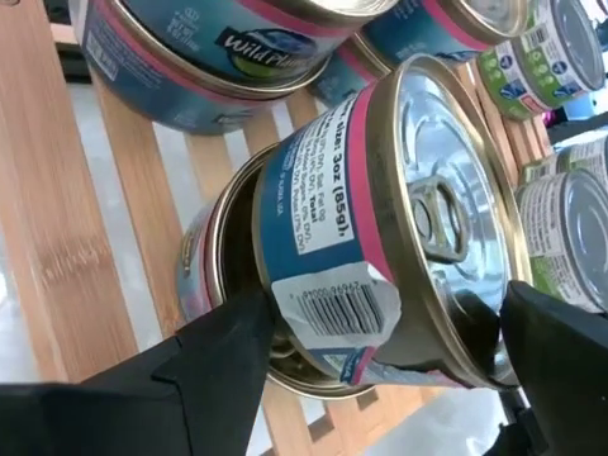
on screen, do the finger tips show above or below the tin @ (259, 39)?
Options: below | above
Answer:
below
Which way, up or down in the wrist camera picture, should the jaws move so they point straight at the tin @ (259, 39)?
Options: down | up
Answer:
up
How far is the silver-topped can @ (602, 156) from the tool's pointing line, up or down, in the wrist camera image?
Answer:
Up by 0.4 in.
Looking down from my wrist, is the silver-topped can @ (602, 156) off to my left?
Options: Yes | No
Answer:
No
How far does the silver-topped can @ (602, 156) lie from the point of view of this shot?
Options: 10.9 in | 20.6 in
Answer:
10.9 in
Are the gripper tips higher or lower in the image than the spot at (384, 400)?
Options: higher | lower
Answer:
higher
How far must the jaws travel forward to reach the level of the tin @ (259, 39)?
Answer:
0.9 in.
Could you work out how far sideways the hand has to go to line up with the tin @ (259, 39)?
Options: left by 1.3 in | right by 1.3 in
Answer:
left by 1.3 in
